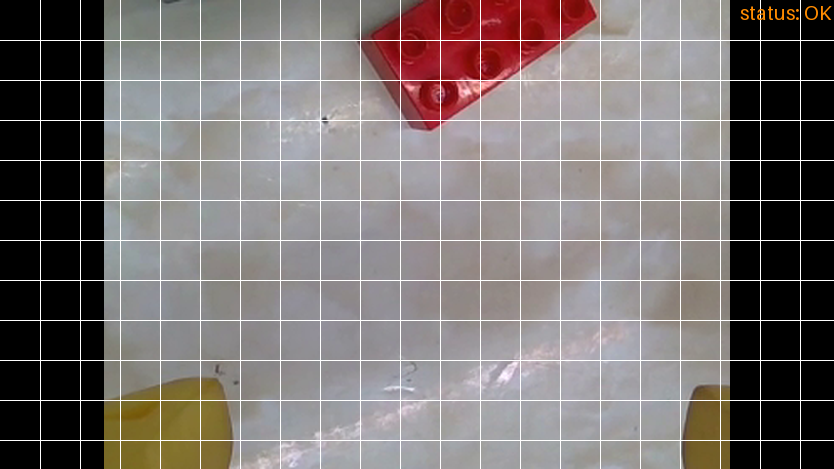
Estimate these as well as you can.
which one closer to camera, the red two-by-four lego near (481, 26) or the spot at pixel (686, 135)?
It's the red two-by-four lego near (481, 26).
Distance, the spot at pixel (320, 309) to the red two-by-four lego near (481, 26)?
About 9.7 cm, straight-line.
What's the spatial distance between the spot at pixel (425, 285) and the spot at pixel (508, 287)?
2.9 cm or so.
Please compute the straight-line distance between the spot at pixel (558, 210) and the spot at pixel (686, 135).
roughly 5.7 cm
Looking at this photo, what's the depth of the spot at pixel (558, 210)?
The depth is 22.4 cm.
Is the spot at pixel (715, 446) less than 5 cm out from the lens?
No
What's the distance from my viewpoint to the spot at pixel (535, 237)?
Roughly 22.3 cm.
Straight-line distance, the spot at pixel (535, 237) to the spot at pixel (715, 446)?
It's about 14.0 cm.
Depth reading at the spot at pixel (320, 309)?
The camera is 20.7 cm from the spot at pixel (320, 309).
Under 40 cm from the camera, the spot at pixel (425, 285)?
Yes
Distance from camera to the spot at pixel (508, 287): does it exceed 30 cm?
No
